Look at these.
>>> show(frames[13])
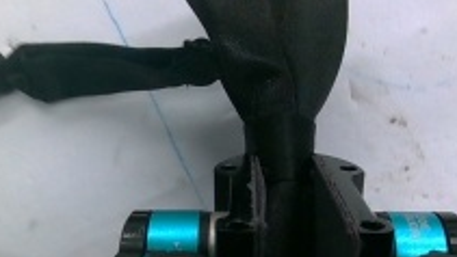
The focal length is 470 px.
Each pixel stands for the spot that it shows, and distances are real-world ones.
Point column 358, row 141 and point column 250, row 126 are 5 cm apart.
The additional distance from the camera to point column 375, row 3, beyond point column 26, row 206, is 2 cm.
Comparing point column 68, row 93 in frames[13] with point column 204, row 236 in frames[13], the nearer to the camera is point column 204, row 236 in frames[13].
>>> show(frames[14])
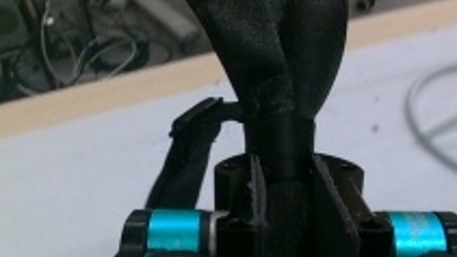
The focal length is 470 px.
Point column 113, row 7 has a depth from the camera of 184 cm.
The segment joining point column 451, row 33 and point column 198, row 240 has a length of 39 cm.
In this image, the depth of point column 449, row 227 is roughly 8 cm.
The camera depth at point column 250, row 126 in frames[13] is 9 cm.
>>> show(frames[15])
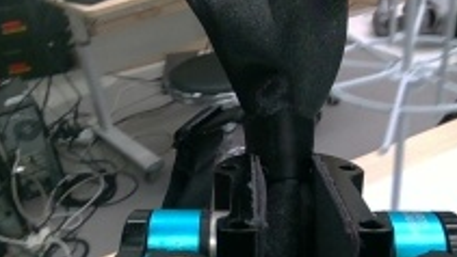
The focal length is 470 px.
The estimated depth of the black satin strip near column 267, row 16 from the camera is 9 cm.
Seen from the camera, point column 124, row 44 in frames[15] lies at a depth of 185 cm.
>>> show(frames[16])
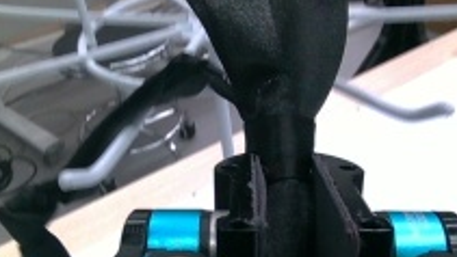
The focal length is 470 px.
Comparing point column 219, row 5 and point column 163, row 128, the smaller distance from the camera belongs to point column 219, row 5.
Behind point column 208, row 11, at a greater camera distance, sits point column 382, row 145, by 35 cm.
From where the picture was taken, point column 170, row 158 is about 151 cm away.
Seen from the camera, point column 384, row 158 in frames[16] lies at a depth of 42 cm.
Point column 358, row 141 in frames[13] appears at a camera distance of 13 cm.
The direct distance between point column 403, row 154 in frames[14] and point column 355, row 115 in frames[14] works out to 5 cm.
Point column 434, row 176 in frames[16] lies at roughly 40 cm from the camera.
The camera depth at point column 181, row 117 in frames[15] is 205 cm.
